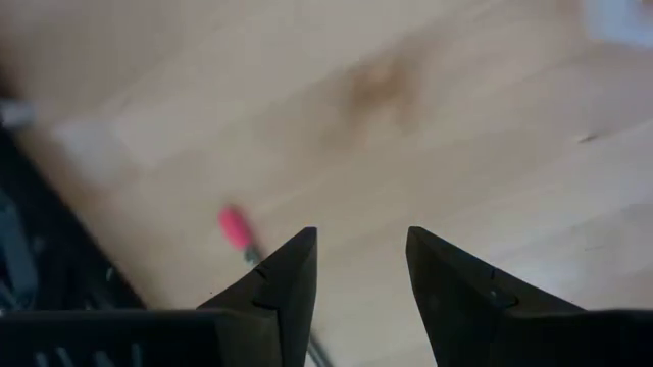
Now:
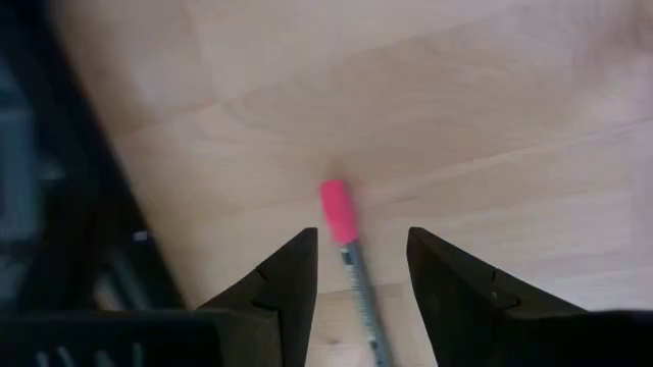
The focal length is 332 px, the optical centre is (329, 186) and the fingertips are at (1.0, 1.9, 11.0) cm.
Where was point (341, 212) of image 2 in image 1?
[238, 229]
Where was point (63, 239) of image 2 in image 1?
[53, 286]
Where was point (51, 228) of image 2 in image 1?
[43, 281]
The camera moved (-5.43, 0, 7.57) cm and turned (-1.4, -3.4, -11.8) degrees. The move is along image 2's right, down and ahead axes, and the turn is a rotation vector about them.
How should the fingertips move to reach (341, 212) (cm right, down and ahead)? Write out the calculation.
In image 1: (238, 229)
Lens distortion: small
Corrected for the turn = (238, 229) rotated by (1.4, 3.4, 11.8) degrees = (253, 203)
Parallax in x = 253 - 341 = -88 px
Pixels from centre = 253 - 329 = -76 px
Depth = (focal length × move right - pixels from centre × move ahead) / parallax = (332 × (-5.43) - (-76) × 7.57) / (-88) = (-1802.76 - (-575.32)) / (-88) = -1227.44 / (-88) = 13.9 cm
Right of the camera = (x - centre x) × depth / focal length = (341 - 329) × 13.9 / 332 = 0.5 cm
Down from the camera = (y - centre y) × depth / focal length = (212 - 186) × 13.9 / 332 = 1.1 cm
From the fingertips = (right, down, depth) - fingertips = (0.5, 1.1, 13.9) - (1.0, 1.9, 11.0) = (-0.5, -0.8, 2.9) cm
If I closed now, would that point be between the fingertips? no
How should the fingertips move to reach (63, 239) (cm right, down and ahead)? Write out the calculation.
In image 1: (53, 286)
Lens distortion: small
Corrected for the turn = (53, 286) rotated by (1.4, 3.4, 11.8) degrees = (73, 219)
Parallax in y = 219 - 239 = -20 px
Pixels from centre = 219 - 186 = 33 px
Depth = (focal length × move down - pixels from centre × move ahead) / parallax = (332 × 0 - 33 × 7.57) / (-20) = (0 - 249.81) / (-20) = -249.81 / (-20) = 12.5 cm
Right of the camera ≈ -10.2 cm
Down from the camera ≈ 2.0 cm
From the fingertips = (right, down, depth) - fingertips = (-10.2, 2.0, 12.5) - (1.0, 1.9, 11.0) = (-11.2, 0.1, 1.5) cm
If I closed now, would that point be between the fingertips? no
